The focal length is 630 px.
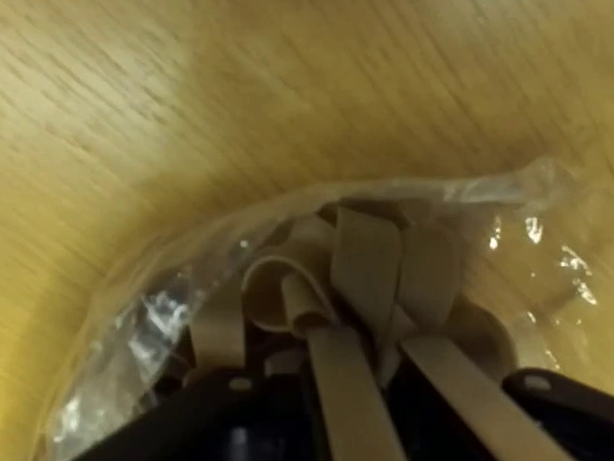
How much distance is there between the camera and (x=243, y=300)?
15.2cm

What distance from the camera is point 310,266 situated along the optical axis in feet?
0.49

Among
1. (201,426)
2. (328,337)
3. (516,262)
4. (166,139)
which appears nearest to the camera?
(201,426)

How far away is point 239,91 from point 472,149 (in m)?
0.06

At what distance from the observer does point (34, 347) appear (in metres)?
0.21

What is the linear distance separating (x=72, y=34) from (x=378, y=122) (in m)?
0.07

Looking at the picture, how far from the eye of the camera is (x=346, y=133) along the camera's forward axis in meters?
0.16

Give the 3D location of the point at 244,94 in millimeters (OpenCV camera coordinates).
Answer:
(-15, -33, 152)

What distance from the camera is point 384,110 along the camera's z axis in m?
0.15

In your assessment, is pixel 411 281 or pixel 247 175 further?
pixel 247 175

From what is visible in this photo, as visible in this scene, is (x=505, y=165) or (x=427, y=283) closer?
(x=427, y=283)

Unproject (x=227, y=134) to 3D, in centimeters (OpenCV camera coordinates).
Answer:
(-2.0, -2.4, 15.9)

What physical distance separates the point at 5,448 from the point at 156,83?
0.602ft

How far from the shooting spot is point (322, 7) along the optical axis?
0.14m

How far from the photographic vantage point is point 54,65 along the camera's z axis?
0.482 ft

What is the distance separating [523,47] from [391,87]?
0.094 feet

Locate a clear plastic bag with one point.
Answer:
[158, 308]

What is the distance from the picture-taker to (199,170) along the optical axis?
0.17 metres
